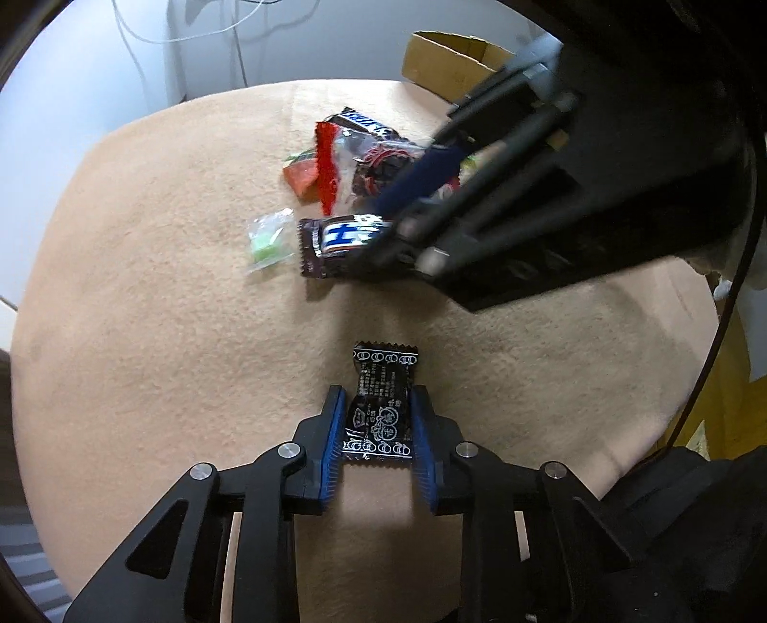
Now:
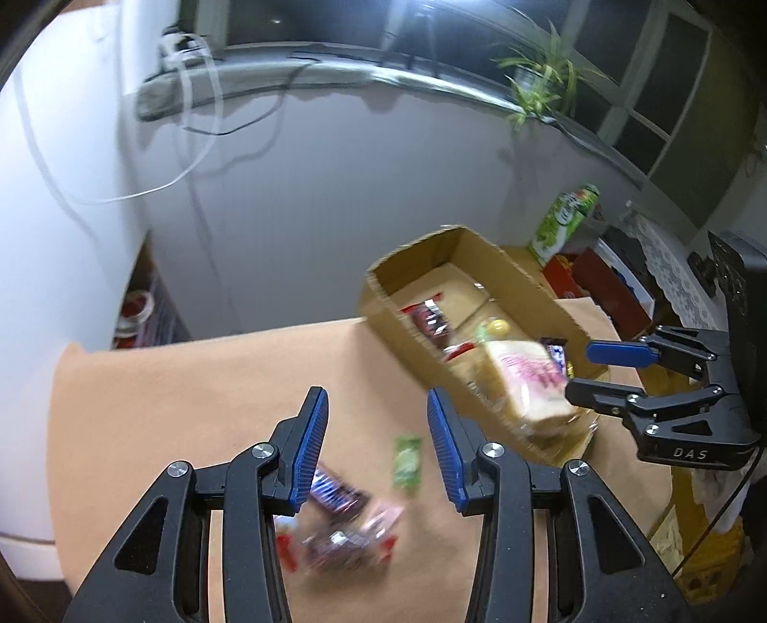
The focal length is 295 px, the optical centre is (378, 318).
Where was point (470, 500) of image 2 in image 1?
on the gripper
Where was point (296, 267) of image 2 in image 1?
hidden
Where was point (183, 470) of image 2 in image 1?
on the gripper
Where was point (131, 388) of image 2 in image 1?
[175, 117]
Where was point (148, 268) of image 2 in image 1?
hidden
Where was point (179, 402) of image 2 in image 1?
[227, 110]
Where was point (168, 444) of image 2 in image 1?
[205, 134]
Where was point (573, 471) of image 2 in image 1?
on the gripper
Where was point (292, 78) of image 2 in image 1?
out of view
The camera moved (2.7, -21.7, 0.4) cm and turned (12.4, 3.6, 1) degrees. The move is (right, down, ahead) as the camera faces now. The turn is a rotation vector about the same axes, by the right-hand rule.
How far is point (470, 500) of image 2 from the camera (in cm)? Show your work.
Same point in image 1: it moves with the camera, so can't triangulate
Estimated depth ≈ 6.5 cm
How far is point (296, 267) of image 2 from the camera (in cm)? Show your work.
Same point in image 1: hidden, so can't triangulate
Estimated depth ≈ 74.5 cm
